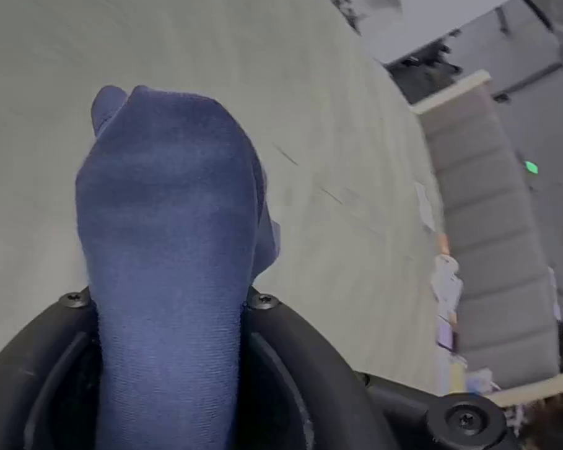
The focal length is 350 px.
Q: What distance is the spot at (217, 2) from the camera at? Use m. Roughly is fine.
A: Roughly 0.38 m.
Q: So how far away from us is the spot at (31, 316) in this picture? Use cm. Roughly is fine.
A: Roughly 17 cm.
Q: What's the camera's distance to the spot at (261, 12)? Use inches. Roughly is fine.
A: Roughly 19 in.
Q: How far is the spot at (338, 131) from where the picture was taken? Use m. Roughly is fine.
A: Roughly 0.57 m.
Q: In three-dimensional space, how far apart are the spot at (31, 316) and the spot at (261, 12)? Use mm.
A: Roughly 508 mm.
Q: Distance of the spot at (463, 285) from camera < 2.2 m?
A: Yes.
